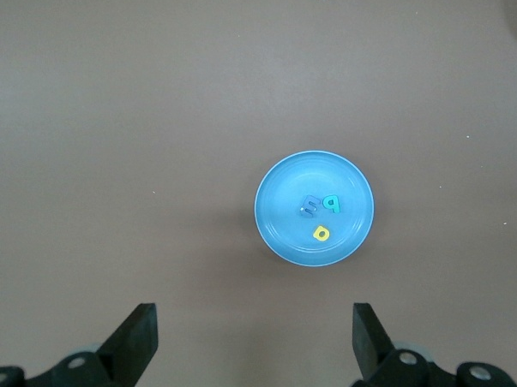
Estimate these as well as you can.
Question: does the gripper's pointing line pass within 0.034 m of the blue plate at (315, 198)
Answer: No.

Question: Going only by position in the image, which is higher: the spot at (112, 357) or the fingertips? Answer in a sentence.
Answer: The fingertips are higher in the image.

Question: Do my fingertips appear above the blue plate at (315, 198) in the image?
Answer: No.

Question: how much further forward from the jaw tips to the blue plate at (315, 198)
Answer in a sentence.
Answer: The forward offset of the blue plate at (315, 198) from the gripper's fingertips along the tool axis is 0.404 m.

